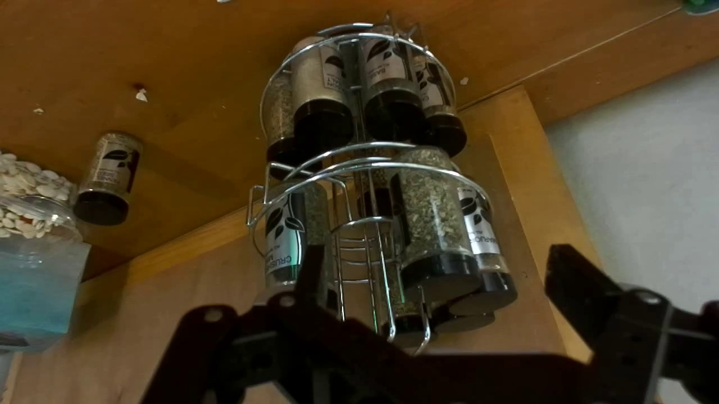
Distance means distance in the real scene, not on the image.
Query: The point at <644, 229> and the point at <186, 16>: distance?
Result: 46.7 cm
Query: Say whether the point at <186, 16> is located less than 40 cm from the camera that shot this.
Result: yes
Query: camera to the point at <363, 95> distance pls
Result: 31.7 cm
